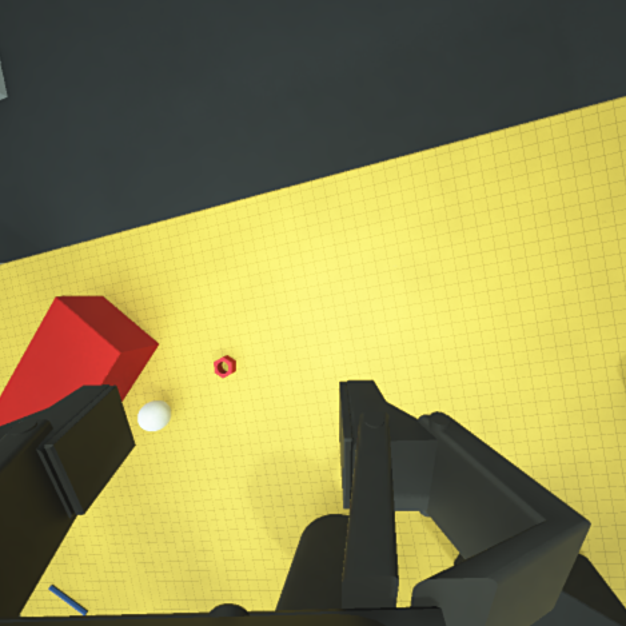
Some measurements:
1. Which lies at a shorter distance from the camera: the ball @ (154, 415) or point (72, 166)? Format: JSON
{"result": "ball @ (154, 415)"}
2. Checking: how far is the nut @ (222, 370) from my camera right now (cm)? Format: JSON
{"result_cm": 31.7}
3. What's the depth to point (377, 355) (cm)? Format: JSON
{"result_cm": 28.2}
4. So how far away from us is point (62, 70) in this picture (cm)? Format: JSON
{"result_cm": 126.3}
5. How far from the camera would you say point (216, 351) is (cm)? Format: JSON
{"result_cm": 32.1}
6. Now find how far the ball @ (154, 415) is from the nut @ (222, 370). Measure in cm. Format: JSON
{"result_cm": 7.8}
